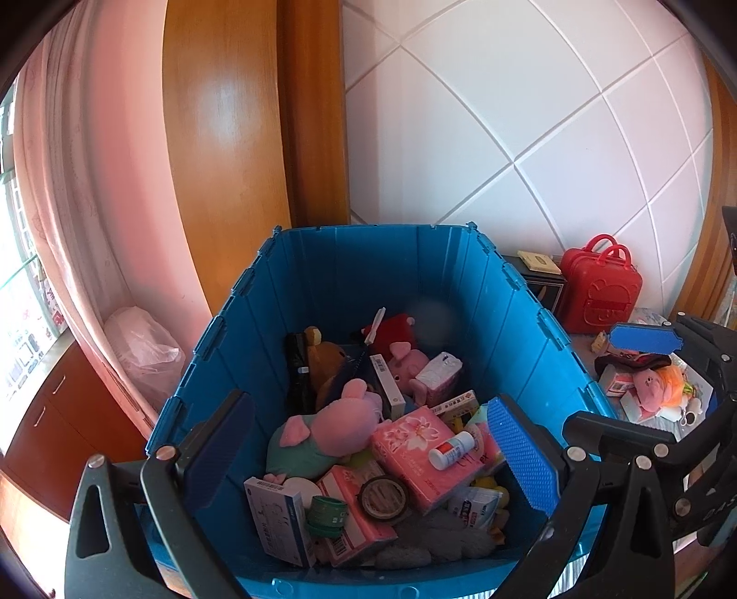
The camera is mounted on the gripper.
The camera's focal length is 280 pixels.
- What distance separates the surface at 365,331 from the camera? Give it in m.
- I'd say 0.638 m.
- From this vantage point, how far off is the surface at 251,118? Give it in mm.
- I'd estimate 440 mm.
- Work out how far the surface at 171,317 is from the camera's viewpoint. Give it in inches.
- I'd say 38.4 in.
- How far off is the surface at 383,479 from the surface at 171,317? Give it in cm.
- roughly 110.4 cm
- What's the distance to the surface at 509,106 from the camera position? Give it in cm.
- About 50.4 cm from the camera.
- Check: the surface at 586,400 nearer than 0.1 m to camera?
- No.
